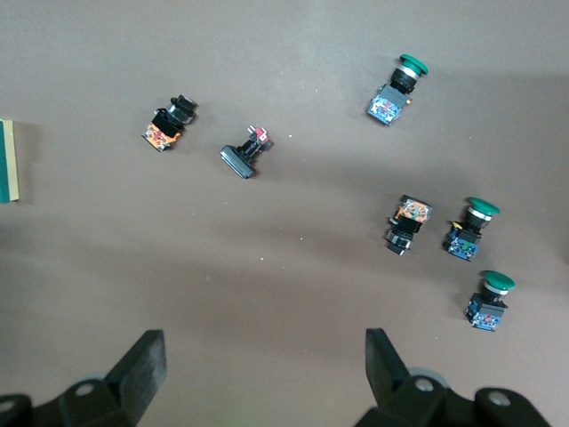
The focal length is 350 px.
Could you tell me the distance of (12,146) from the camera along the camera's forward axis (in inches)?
19.80

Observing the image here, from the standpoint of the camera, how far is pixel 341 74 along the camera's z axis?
1.411ft

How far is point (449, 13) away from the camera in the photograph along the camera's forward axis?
399 mm

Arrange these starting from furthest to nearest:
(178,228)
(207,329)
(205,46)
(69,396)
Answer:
(207,329)
(178,228)
(205,46)
(69,396)

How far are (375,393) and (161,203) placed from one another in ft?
1.45

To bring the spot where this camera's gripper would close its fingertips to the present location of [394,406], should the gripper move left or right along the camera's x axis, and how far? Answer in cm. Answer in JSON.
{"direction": "right", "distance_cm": 4.0}

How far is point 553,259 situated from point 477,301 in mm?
115

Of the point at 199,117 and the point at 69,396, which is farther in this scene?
the point at 199,117

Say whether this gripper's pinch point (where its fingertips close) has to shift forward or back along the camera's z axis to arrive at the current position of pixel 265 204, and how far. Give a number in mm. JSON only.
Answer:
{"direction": "forward", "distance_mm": 324}

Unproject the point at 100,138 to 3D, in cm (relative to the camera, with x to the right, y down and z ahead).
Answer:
(-26.6, -11.0, 48.9)

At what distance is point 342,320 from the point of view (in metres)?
0.53

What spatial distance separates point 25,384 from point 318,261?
604mm

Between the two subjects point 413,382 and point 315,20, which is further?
point 315,20

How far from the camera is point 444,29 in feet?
1.33

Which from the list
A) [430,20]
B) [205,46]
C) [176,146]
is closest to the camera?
[430,20]

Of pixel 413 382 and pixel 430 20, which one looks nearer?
pixel 413 382

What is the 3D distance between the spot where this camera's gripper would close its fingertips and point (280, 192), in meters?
0.33

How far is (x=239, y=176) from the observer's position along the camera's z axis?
0.48m

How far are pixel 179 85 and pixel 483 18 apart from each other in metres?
0.38

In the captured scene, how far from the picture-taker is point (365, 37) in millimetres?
416

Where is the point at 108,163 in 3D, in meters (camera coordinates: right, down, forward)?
(-0.260, -0.075, 0.498)

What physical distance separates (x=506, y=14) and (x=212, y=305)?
0.55 m

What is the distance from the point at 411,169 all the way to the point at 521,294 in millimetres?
242

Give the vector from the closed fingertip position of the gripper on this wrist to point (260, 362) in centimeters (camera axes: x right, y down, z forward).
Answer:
(-3.3, 18.3, 40.0)

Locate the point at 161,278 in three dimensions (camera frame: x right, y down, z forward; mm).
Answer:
(-198, 101, 541)

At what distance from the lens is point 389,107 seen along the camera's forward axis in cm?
41.0

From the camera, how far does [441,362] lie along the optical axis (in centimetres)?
52.6
